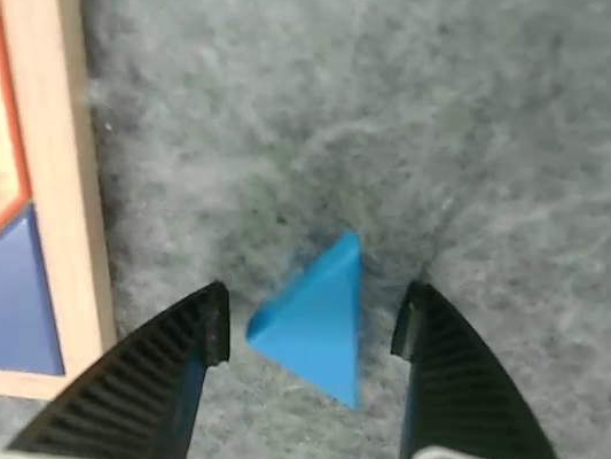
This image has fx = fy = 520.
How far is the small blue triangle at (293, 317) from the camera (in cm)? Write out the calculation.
Real size ≈ 2.5 cm
Edge pixels: (251, 316), (358, 319)
Apparent size = √((358 - 251)² + (319 - 316)²) = 107 px
Depth = focal length · real size / apparent size = 520 · 2.5 / 107 = 12.1 cm
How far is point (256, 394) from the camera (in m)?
0.141
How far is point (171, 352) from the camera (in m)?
0.099
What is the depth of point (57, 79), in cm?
8.9
